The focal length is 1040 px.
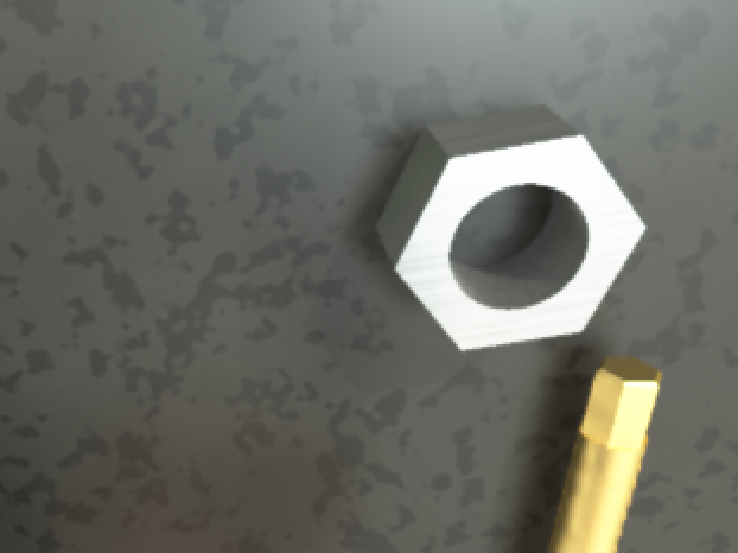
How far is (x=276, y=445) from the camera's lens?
155 millimetres

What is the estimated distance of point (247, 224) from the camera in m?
0.140

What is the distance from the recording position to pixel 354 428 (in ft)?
0.513

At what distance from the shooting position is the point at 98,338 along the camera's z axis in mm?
143

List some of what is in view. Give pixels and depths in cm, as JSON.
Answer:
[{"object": "nut", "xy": [535, 274], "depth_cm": 14.3}]

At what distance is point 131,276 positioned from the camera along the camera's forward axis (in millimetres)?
140

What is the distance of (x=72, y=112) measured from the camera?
12.9 cm

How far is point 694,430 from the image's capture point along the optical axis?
0.545 ft
